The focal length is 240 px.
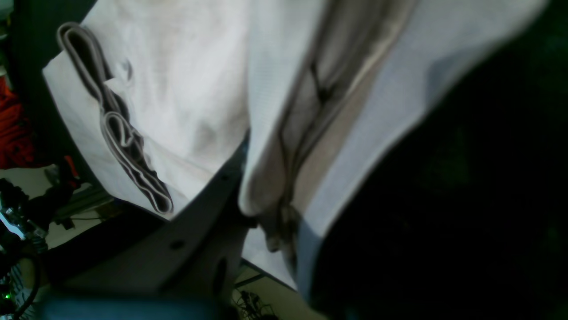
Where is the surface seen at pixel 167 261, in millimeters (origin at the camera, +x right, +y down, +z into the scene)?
(-25, 22, 52)

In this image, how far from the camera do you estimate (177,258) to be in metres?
0.053

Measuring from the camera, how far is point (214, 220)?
0.210 ft

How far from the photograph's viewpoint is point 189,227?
62mm

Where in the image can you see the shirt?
(177, 89)

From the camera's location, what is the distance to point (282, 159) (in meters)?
0.089

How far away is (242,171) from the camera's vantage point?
0.084m

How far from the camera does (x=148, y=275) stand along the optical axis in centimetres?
4.8

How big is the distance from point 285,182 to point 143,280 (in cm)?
5.5

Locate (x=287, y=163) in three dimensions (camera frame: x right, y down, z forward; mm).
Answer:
(1, 1, 91)

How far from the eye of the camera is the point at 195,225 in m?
0.063

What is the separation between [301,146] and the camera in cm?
9.1
